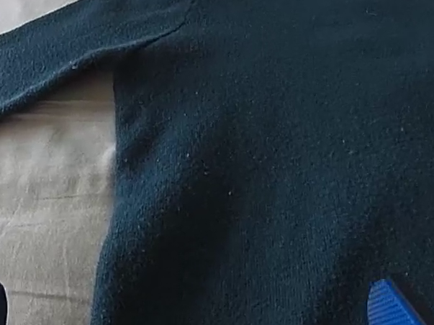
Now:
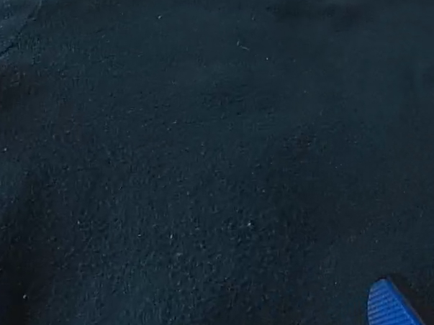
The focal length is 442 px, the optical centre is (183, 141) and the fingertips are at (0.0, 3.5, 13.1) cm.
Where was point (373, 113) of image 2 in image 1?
out of view
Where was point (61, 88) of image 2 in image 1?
[232, 50]
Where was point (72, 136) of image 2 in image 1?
[250, 80]
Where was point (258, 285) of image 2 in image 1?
[415, 170]
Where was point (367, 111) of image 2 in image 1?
out of view
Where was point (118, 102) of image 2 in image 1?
[281, 55]
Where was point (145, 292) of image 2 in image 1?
[328, 181]
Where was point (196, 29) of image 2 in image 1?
[331, 1]
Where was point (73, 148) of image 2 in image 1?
[253, 88]
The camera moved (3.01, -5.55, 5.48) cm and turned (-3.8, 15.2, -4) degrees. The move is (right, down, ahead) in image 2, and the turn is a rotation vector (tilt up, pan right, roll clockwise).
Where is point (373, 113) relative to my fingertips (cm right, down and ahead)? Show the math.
Match in image 1: out of view, so can't triangulate
Depth: about 26.3 cm
Right of the camera: about 12.1 cm
Down from the camera: about -1.8 cm
Offset = (right, down, depth) - fingertips = (12.1, -1.8, 26.3) - (0.0, 3.5, 13.1) = (12.1, -5.3, 13.2) cm
Between the fingers? no
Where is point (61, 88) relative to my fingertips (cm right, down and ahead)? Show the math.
Match in image 1: (232, 50)
Lens distortion: small
With the camera's turn undone = (232, 50) rotated by (3.8, -15.2, 4) degrees = (121, 18)
Shift in y = 18 - 88 = -70 px
Pixels from centre = 18 - 141 = -123 px
Depth = (focal length * move down - pixels from centre * move ahead) / shift = (442 * (-5.55) - (-123) * 5.48) / (-70) = (-2453.1 - (-674.04)) / (-70) = -1779.06 / (-70) = 25.4 cm
Right of the camera: about -7.2 cm
Down from the camera: about -3.2 cm
Offset = (right, down, depth) - fingertips = (-7.2, -3.2, 25.4) - (0.0, 3.5, 13.1) = (-7.2, -6.7, 12.3) cm
Between the fingers? no
